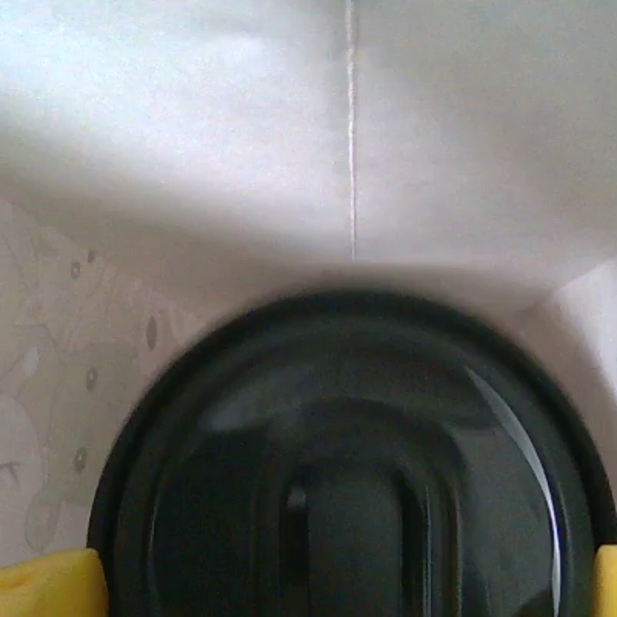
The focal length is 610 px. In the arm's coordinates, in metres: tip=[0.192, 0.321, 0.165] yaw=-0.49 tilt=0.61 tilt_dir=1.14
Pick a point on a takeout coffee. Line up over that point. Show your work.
Takeout coffee: pixel (345, 497)
Spot straight below the gripper: (349, 576)
Error right in the picture ≈ 0.000 m
Error up in the picture ≈ 0.011 m
Picture right, in the arm's axes = (cos(yaw), sin(yaw)) = (cos(-0.49), sin(-0.49)) = (0.882, -0.471)
Picture up, in the arm's axes = (-sin(yaw), cos(yaw)) = (0.471, 0.882)
Move = error right × picture right + error up × picture up = 0.000 × (0.882, -0.471) + 0.011 × (0.471, 0.882) = (0.005, 0.010) m
New position = tip + move = (0.192, 0.321) + (0.005, 0.010) = (0.197, 0.331) m
Distance to move = √(0.005² + 0.010²) = 0.011 m
Lined up before moving (within 0.02 m)? 0.011 < 0.02, so yes
